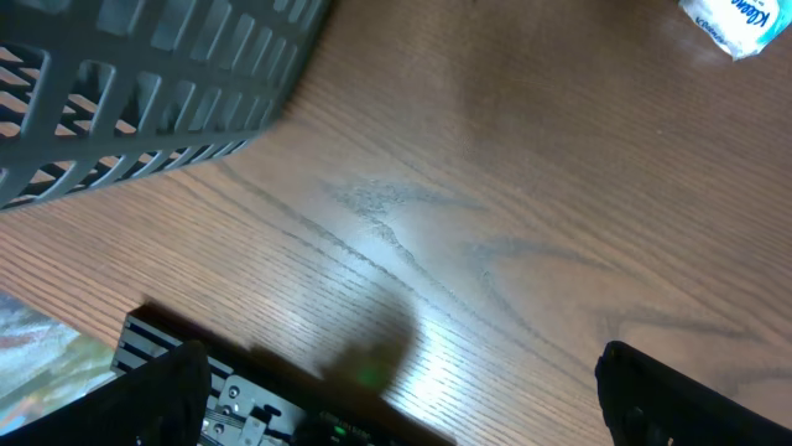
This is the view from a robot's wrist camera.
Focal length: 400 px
gap between jaw tips and the white Kleenex pack?

About 28.7 cm.

